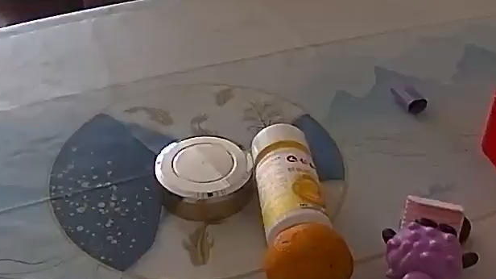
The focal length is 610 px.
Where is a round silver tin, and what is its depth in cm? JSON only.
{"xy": [205, 178], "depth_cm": 43.9}
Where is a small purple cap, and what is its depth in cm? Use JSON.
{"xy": [411, 99], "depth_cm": 55.4}
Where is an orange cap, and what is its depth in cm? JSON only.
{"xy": [308, 265], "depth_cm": 35.4}
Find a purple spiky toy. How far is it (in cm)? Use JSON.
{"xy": [424, 259], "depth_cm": 36.3}
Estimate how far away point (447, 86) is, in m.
0.600
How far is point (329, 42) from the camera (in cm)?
66.3
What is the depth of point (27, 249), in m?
0.403
